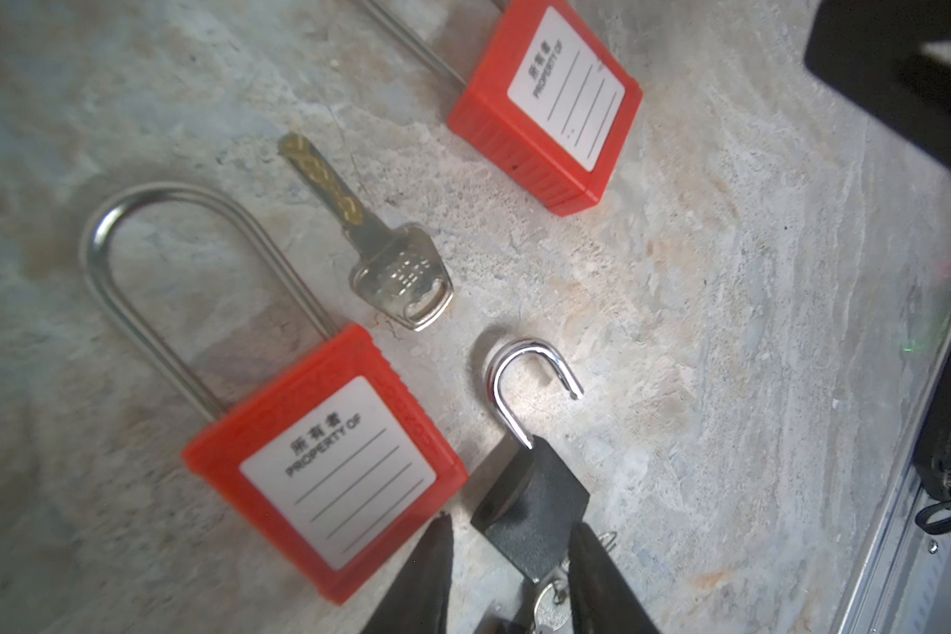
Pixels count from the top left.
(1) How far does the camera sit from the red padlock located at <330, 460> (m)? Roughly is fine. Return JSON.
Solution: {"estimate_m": 0.08}
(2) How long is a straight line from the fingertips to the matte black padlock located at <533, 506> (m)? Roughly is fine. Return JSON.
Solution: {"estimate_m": 0.02}
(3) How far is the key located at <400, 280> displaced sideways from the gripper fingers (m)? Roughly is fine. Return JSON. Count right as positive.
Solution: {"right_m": -0.03}
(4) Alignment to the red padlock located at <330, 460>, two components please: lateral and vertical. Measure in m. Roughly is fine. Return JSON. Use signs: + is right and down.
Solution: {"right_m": -0.04, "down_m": -0.03}
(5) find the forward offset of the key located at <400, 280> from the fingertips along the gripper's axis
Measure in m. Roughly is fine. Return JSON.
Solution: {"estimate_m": 0.03}
